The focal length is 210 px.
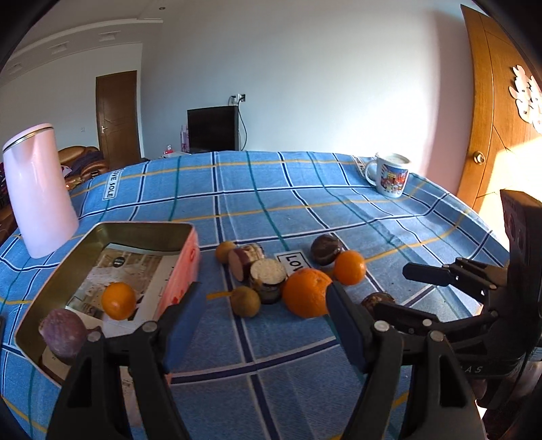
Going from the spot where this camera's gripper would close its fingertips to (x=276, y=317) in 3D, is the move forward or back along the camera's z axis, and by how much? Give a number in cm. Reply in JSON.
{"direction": "forward", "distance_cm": 4.1}

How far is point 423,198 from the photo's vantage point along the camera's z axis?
1.304 feet

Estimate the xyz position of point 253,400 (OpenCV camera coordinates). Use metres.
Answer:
(-0.008, 0.117, 0.108)

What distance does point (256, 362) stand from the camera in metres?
0.135

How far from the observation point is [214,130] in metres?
1.630

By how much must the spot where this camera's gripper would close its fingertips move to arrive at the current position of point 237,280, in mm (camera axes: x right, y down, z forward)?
(-28, 16, 77)

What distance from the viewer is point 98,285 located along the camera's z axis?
17.6 cm

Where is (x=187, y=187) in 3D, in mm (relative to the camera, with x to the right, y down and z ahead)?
(-151, -87, 379)

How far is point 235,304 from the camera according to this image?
166mm

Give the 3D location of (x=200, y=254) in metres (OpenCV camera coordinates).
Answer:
(-0.078, 0.027, 0.240)

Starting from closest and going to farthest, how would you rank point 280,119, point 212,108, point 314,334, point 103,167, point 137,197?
1. point 314,334
2. point 137,197
3. point 280,119
4. point 212,108
5. point 103,167

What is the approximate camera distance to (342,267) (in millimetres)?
200

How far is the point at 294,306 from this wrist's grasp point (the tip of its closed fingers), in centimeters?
4.9

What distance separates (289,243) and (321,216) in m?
0.099

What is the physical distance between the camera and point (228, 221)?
0.304 metres

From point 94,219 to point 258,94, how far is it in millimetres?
1555

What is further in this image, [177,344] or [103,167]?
[103,167]

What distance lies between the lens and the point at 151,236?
0.223 meters

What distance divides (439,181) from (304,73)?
1100 mm

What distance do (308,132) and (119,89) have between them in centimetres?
392.8

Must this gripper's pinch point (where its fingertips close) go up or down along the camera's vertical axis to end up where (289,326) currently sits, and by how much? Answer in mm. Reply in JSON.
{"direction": "down", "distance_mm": 46}

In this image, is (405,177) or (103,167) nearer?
(405,177)

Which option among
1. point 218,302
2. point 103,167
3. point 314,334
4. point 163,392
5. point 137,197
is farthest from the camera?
point 103,167

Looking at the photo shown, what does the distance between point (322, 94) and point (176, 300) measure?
55.22 inches

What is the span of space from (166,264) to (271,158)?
13.24 inches

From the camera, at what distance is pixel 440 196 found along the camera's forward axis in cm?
36.5
